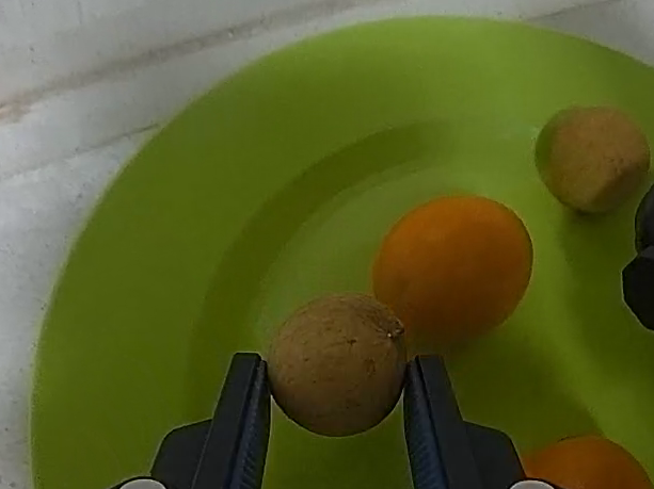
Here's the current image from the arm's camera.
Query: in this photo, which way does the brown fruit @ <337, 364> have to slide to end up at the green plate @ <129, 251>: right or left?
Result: Left
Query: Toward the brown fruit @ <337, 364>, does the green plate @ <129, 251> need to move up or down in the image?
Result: Down
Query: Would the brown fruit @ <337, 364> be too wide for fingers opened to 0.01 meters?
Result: Yep
